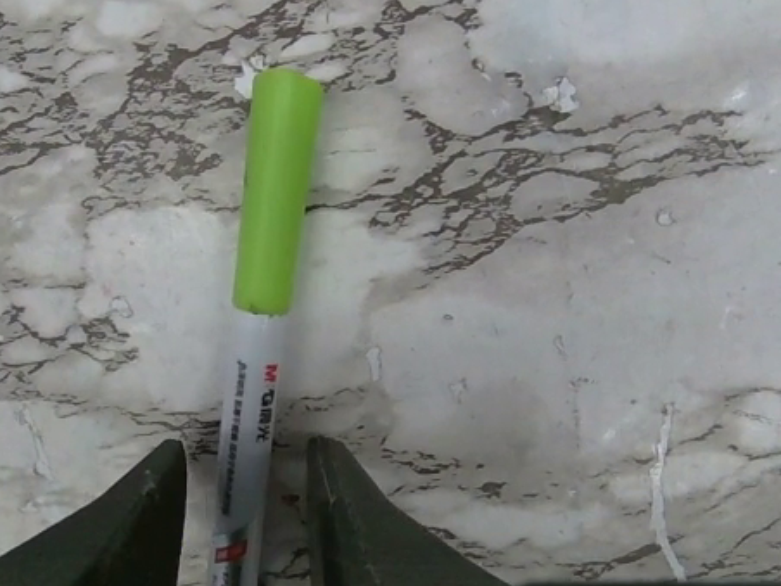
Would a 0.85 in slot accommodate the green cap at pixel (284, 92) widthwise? yes
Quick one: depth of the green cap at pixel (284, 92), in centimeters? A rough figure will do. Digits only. 13
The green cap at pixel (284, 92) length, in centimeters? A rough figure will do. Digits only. 4
